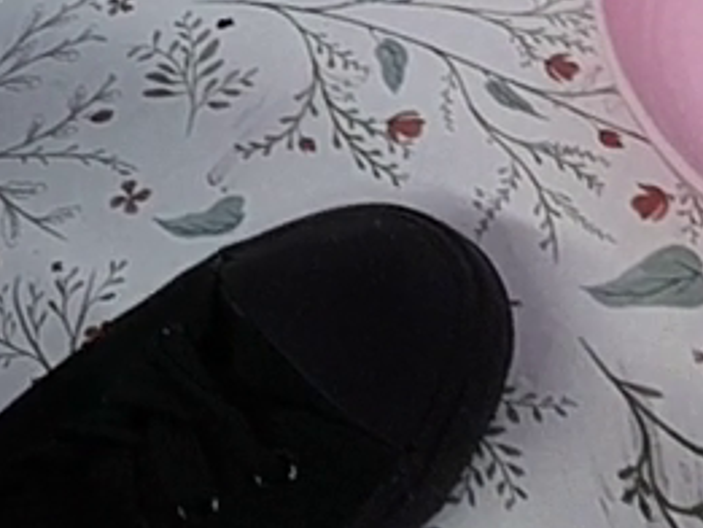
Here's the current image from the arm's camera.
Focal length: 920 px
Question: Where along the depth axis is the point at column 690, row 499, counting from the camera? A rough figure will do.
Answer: 8 inches

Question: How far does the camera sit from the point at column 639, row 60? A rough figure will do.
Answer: 10 inches

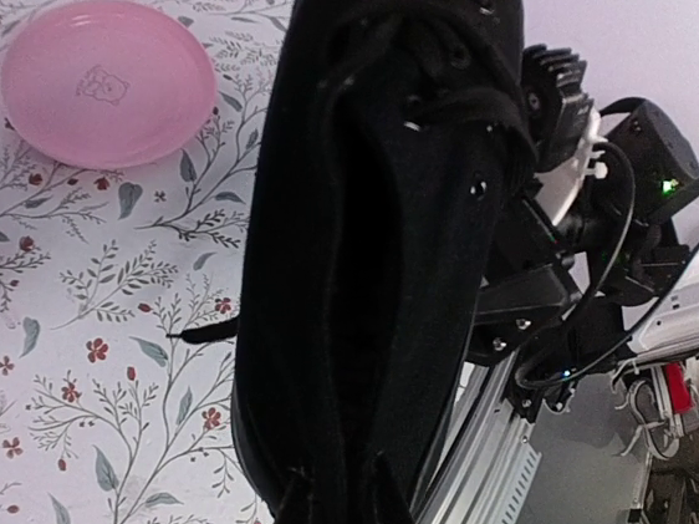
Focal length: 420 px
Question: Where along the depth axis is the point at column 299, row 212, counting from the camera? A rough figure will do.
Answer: 3 inches

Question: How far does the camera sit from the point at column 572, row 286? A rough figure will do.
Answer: 7 inches

